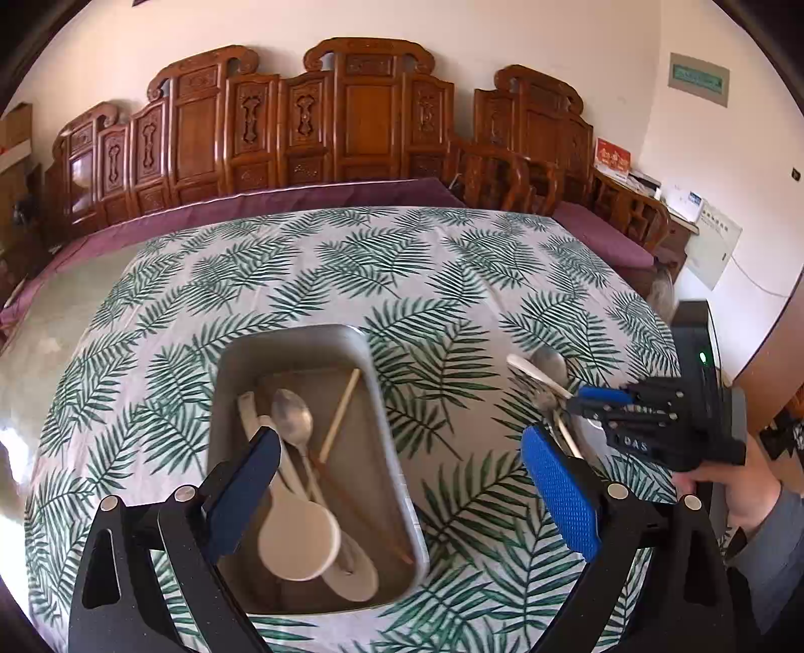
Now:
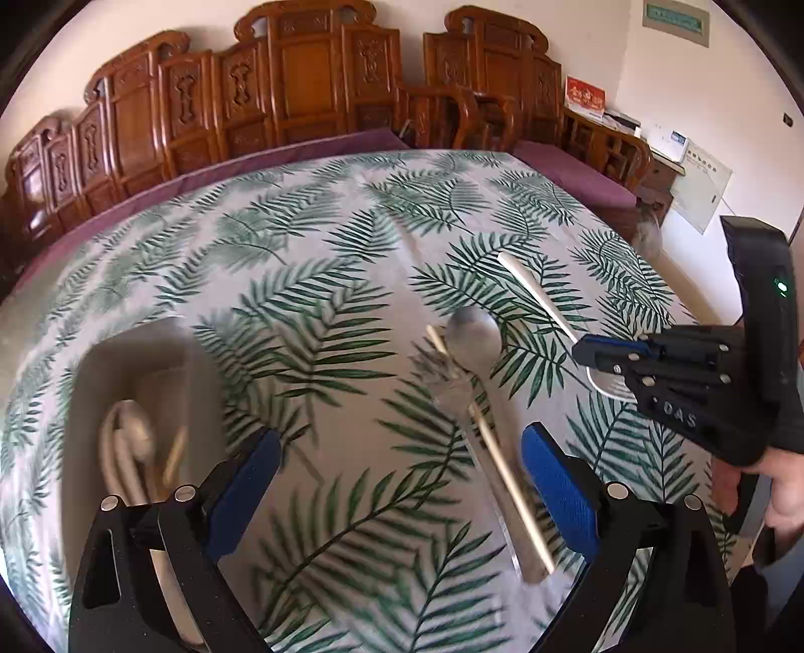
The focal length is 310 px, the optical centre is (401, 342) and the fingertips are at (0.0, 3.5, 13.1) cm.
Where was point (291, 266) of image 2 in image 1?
[405, 301]
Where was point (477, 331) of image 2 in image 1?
[553, 364]
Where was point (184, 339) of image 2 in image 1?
[349, 345]
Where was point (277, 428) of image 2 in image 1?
[421, 421]
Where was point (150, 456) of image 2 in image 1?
[305, 439]
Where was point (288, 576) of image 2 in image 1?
[438, 530]
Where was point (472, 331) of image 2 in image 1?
[549, 363]
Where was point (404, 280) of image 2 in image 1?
[495, 323]
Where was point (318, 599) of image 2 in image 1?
[461, 547]
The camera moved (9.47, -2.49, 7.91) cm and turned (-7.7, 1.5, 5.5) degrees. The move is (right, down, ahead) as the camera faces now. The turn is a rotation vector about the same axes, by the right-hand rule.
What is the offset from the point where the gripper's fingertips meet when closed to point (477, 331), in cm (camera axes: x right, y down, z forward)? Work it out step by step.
In image 1: (553, 364)
Lens distortion: too large to triangulate
Depth by eye ≈ 22.3 cm
Right of the camera = (x − centre x) × depth / focal length = (477 − 401) × 22.3 / 310 = 5.5 cm
Down from the camera = (y − centre y) × depth / focal length = (331 − 342) × 22.3 / 310 = -0.8 cm
Offset = (right, down, depth) − fingertips = (5.5, -0.8, 22.3) − (0.0, 3.5, 13.1) = (5.5, -4.3, 9.2) cm
Is that point where the fingertips would close? no
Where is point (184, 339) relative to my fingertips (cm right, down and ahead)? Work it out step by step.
In image 1: (349, 345)
Lens distortion: too large to triangulate
Depth by eye ≈ 17.9 cm
Right of the camera ≈ -15.3 cm
Down from the camera ≈ -0.2 cm
Offset = (right, down, depth) − fingertips = (-15.3, -0.2, 17.9) − (0.0, 3.5, 13.1) = (-15.3, -3.7, 4.8) cm
Is that point where the fingertips would close? no
